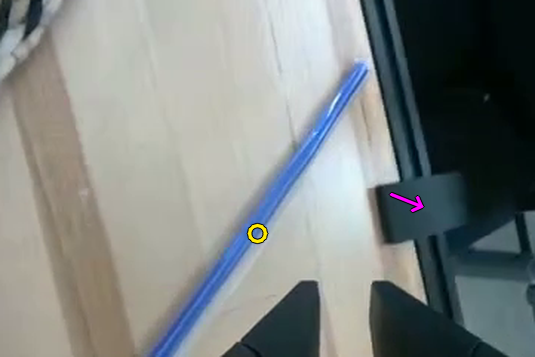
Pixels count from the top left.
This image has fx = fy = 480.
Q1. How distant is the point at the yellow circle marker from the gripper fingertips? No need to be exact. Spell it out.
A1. three inches

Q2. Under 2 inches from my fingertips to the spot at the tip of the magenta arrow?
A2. no

